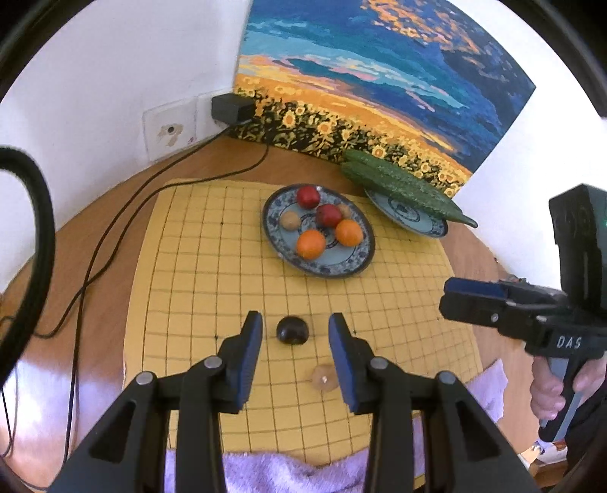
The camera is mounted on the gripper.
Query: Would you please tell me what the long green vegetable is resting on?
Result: It is resting on a blue and white patterned plate.
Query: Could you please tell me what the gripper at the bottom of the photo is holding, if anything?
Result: Nothing; its jaws are open
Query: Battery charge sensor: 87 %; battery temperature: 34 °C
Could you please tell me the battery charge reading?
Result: The battery charge reading is 87 %.
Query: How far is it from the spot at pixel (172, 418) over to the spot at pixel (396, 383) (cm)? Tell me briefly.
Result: Around 18.5 cm, point to point.
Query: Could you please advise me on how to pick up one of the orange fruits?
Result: Gently, without squeezing hard
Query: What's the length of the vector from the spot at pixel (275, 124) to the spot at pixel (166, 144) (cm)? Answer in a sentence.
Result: That's roughly 18.8 cm.
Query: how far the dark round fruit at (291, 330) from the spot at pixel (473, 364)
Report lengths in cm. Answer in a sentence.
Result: My estimate is 29.4 cm.
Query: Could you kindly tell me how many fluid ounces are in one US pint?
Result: 16 US fluid ounces
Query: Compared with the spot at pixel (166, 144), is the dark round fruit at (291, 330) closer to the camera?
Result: yes
